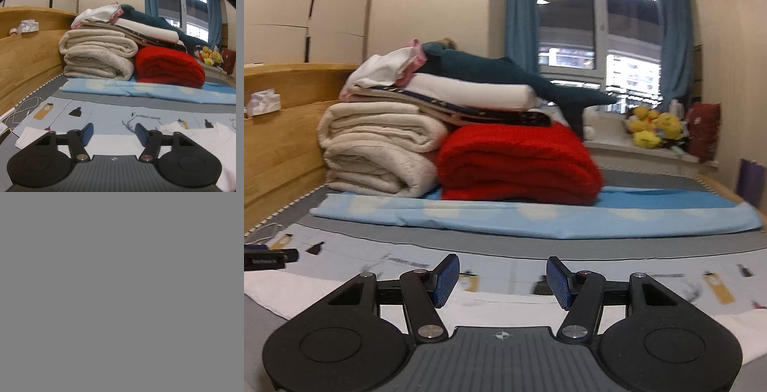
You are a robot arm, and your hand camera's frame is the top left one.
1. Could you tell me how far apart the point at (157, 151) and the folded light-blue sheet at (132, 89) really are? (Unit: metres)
0.552 meters
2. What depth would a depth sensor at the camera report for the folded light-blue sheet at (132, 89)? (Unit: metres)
0.607 meters
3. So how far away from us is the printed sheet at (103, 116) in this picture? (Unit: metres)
0.440 meters
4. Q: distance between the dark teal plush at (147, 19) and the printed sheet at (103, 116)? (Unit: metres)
0.828 meters
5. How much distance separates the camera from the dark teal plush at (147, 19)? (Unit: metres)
0.696 meters
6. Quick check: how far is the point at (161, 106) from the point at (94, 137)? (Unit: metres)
0.348 meters
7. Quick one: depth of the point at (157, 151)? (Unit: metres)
0.066 meters
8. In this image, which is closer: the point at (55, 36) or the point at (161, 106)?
The point at (161, 106)
